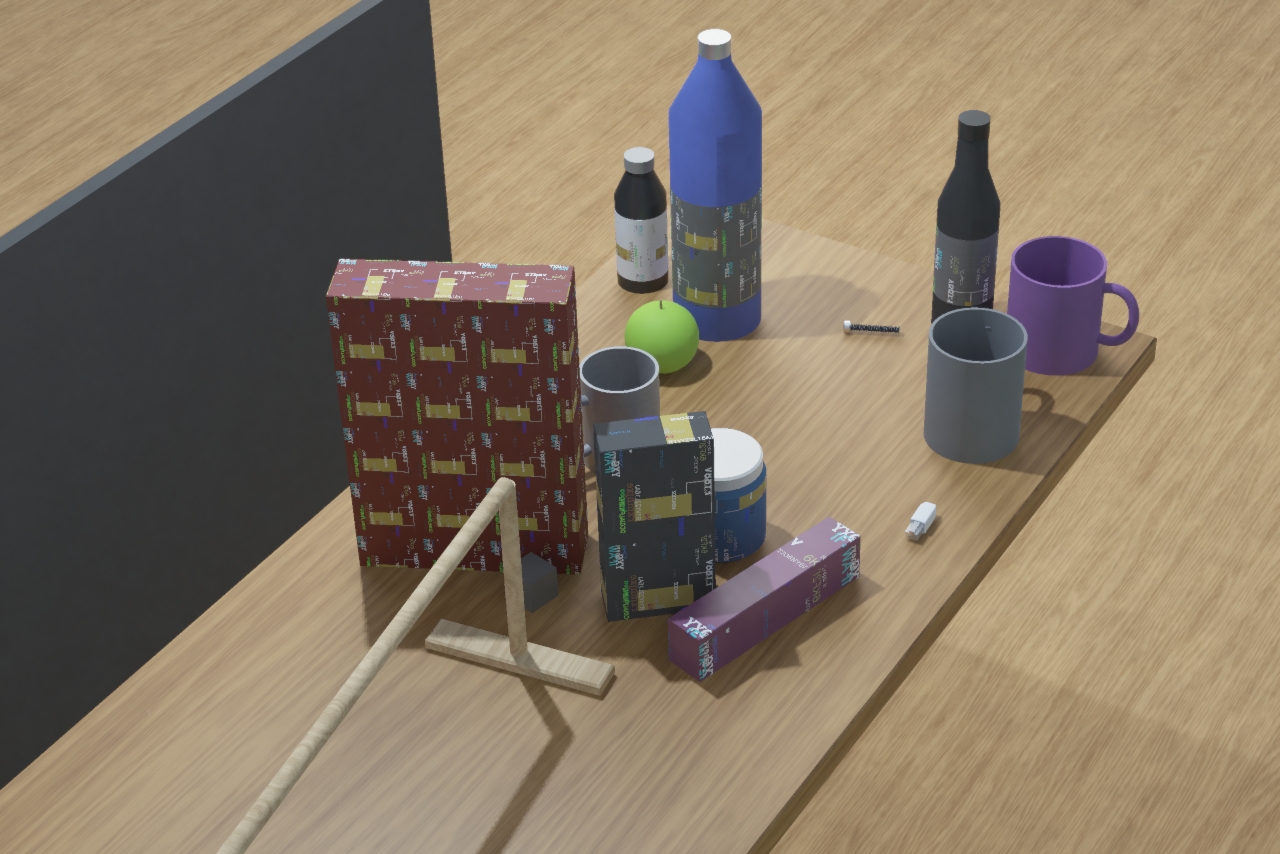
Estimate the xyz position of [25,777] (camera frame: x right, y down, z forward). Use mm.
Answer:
(-488, 278, 1913)

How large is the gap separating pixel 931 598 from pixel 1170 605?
127.5 cm

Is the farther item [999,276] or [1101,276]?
[999,276]

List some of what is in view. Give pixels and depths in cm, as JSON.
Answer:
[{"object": "bottle", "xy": [716, 195], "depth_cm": 227.1}]

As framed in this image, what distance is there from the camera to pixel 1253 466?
347.6 cm

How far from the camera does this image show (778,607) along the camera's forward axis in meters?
2.012

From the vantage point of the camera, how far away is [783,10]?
15.276ft

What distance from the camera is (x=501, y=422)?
6.563ft

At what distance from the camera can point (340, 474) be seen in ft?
9.191

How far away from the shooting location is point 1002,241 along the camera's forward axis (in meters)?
3.974

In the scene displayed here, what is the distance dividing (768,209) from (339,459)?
1.460 m

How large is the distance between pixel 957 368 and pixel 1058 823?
97.0cm

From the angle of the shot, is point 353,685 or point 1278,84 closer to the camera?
point 353,685

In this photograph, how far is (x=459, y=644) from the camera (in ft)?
6.585

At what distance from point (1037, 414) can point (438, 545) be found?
585 millimetres

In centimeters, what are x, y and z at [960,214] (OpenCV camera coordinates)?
(30.3, -20.1, 228.0)

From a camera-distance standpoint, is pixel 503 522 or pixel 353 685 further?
pixel 503 522

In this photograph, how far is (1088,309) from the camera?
7.459ft
